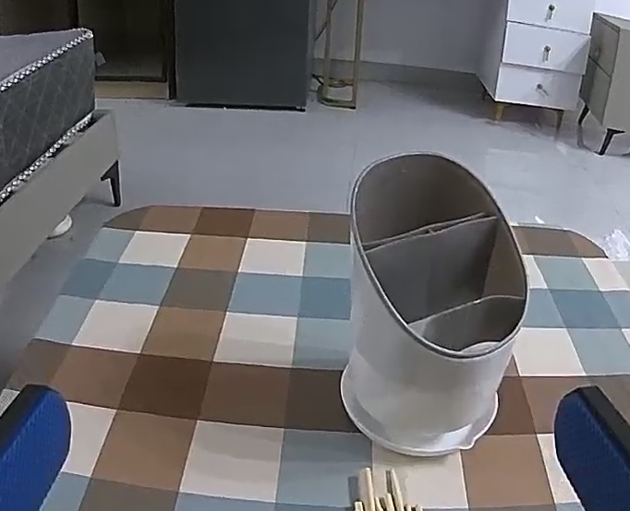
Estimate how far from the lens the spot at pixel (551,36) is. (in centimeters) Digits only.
181.8

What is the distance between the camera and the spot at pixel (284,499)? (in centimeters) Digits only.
34.1

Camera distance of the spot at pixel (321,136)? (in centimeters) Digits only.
181.3

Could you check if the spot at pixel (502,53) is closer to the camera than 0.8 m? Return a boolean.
False

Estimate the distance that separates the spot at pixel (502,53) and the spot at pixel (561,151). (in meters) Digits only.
0.405

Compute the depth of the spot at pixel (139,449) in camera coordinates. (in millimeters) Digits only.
366

